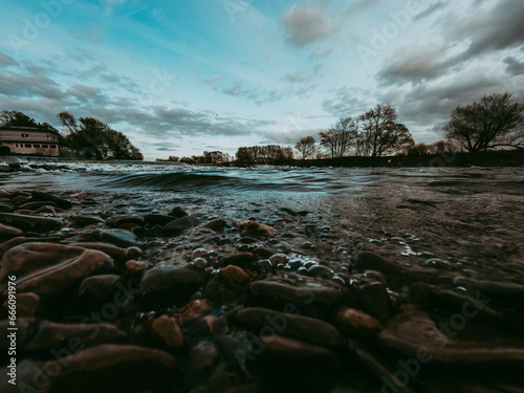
**What's the biggest dimension of the rock located at (x=288, y=326)?**
Estimated 0.110m.

